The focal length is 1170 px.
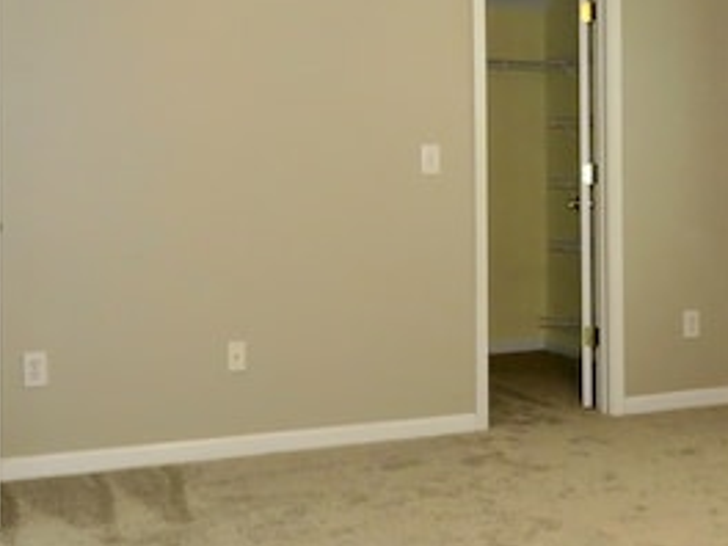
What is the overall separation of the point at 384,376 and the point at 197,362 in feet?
2.49

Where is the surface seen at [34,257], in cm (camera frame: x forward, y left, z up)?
(423, 115, 6)

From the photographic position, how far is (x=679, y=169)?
5217mm

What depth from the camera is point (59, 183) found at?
4.24m

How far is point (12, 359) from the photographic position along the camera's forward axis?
4.24 meters

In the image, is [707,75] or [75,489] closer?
[75,489]

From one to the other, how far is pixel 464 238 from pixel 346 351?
0.68 metres

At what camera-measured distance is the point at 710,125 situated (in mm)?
5261

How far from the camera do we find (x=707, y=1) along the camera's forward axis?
5197mm

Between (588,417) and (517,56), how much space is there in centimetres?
256

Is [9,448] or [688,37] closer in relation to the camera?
[9,448]

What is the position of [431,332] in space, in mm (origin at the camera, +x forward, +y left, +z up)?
(4808, -282, -238)

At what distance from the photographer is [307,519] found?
3.76 metres

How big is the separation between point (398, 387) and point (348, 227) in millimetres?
683

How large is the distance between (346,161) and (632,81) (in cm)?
142

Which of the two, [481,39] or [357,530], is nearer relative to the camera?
[357,530]

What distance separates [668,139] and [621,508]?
6.65ft

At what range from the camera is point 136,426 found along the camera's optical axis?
4413 mm

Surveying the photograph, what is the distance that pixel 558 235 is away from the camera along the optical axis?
270 inches

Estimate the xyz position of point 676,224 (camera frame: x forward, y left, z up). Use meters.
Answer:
(5.24, -1.43, 0.22)

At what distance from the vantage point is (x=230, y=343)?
4.51 meters
